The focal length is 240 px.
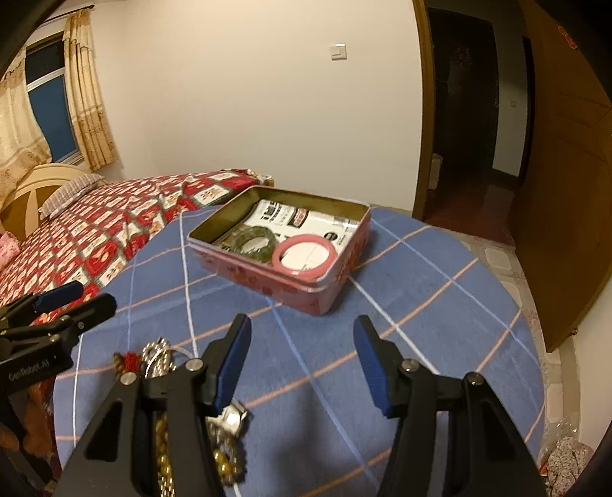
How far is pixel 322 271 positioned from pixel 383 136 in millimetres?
1192

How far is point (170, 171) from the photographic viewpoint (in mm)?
1965

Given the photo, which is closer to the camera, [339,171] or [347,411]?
[347,411]

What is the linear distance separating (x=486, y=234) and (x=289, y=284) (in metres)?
1.657

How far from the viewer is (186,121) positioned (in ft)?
4.983

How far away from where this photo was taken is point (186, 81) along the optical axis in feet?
4.165

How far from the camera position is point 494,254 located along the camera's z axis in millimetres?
1070

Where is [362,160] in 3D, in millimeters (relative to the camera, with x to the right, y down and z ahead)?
(375, -596, 1264)

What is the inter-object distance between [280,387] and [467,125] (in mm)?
3002

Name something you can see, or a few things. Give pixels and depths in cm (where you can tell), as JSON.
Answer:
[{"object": "pink bangle", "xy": [304, 256]}, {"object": "green bangle", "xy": [252, 239]}, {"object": "pink tin box", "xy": [268, 281], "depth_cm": 23.2}]

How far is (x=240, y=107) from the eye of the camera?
51.45 inches

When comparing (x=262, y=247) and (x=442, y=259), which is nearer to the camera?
(x=442, y=259)

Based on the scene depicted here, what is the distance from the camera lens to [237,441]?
13.7cm

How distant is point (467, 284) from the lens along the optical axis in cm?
21.5

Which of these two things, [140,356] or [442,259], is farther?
[442,259]

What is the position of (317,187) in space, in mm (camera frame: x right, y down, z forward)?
(124, -488, 1514)

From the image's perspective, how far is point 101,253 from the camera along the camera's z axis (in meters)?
0.366

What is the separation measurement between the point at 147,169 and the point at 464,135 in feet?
11.550
